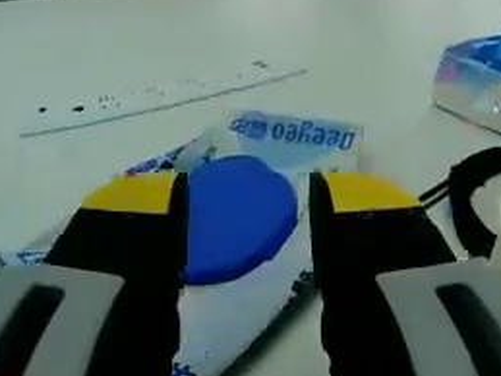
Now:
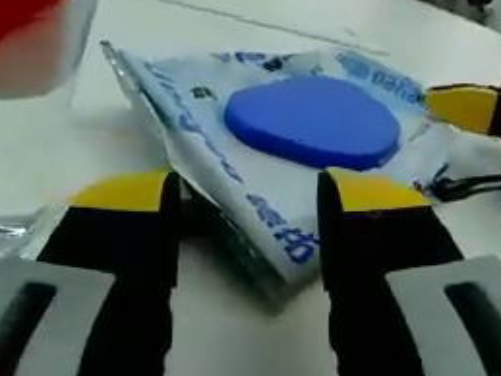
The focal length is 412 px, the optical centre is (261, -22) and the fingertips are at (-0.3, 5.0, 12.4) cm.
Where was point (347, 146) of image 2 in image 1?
[242, 245]
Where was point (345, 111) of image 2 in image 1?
[239, 199]
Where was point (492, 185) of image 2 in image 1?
[441, 193]
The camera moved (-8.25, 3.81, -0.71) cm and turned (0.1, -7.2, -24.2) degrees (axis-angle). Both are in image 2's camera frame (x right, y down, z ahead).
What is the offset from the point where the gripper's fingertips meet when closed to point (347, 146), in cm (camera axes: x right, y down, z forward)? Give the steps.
Match in image 1: (242, 245)
Lens distortion: too large to triangulate
Depth ≈ 15.8 cm
Right of the camera ≈ 3.6 cm
Down from the camera ≈ 6.9 cm
Offset = (right, down, depth) − fingertips = (3.6, 6.9, 15.8) − (-0.3, 5.0, 12.4) = (3.9, 1.9, 3.4) cm
Would closing now pinch that exact spot? no
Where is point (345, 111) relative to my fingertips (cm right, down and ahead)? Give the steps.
Match in image 1: (239, 199)
Lens distortion: too large to triangulate
Depth ≈ 19.1 cm
Right of the camera ≈ 4.1 cm
Down from the camera ≈ 6.5 cm
Offset = (right, down, depth) − fingertips = (4.1, 6.5, 19.1) − (-0.3, 5.0, 12.4) = (4.4, 1.5, 6.7) cm
Would closing now pinch that exact spot? no
